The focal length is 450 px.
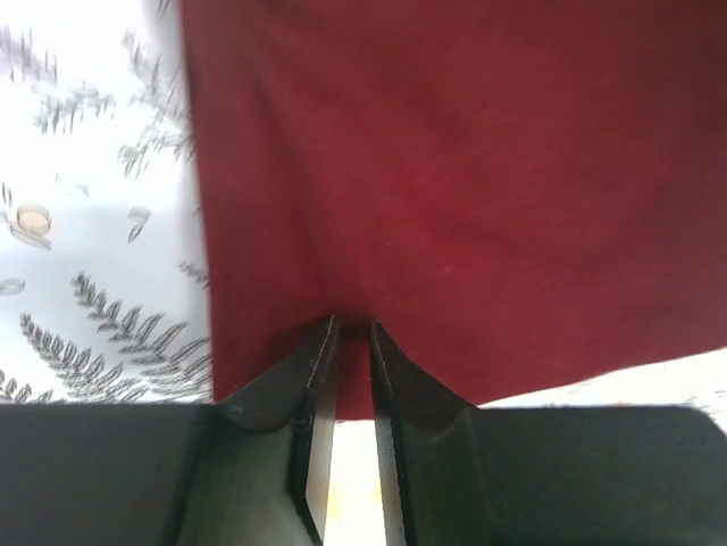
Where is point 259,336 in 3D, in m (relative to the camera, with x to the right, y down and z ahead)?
(-0.032, 0.020, 0.149)

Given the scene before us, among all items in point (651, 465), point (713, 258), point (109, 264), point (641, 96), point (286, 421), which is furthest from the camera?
point (713, 258)

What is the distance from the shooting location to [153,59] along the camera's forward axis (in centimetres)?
11.0

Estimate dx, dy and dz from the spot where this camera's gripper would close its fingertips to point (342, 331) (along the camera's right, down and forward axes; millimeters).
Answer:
(-3, 1, 5)

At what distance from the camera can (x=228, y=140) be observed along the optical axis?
4.74 inches

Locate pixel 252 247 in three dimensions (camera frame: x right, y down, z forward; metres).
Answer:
(-0.031, -0.009, 0.135)

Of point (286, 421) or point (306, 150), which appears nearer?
point (286, 421)

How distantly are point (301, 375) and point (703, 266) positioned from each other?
0.195 metres

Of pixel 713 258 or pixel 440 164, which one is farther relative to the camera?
pixel 713 258

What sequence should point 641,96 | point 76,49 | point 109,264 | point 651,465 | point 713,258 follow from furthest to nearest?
point 713,258
point 641,96
point 109,264
point 76,49
point 651,465

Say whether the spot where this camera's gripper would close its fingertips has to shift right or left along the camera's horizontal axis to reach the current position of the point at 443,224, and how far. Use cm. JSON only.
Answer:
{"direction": "right", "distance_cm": 3.1}

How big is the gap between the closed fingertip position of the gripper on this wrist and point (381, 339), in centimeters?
2.8

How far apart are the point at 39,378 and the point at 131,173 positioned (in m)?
0.071

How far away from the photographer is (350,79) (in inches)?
4.75

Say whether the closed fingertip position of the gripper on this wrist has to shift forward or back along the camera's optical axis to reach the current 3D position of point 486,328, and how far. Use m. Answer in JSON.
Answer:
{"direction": "forward", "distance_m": 0.024}

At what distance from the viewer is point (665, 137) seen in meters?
0.159

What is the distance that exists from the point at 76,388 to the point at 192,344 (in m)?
0.038

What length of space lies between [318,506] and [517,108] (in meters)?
0.124

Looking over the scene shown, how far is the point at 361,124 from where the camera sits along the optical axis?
0.418 feet

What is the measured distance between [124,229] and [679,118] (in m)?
0.189

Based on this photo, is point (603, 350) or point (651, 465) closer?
point (651, 465)

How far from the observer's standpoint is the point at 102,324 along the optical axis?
13.5 cm

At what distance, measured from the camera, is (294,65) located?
0.116m

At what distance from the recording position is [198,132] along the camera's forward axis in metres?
0.118

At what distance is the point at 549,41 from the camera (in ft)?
0.430

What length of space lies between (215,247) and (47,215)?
44 mm

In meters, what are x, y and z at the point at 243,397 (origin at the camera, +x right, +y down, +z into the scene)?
(-0.021, 0.023, 0.083)
